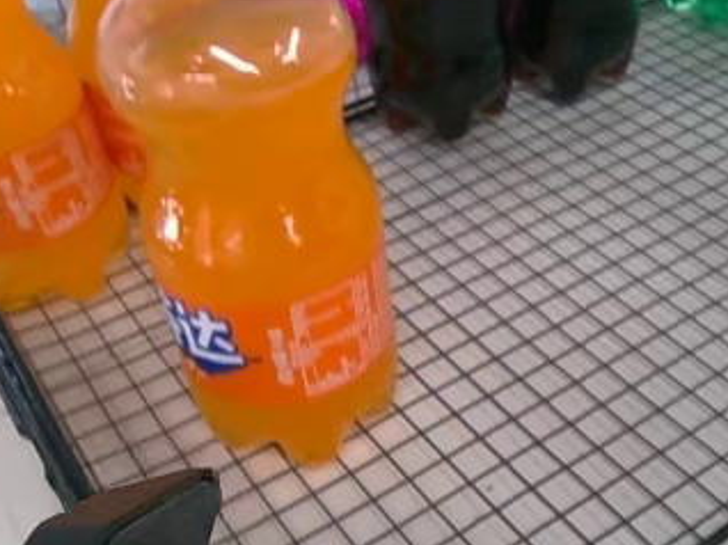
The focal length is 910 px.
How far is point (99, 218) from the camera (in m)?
0.31
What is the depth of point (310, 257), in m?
0.22
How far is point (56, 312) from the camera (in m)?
0.32
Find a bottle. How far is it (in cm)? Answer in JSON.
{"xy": [227, 58], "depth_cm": 18.8}
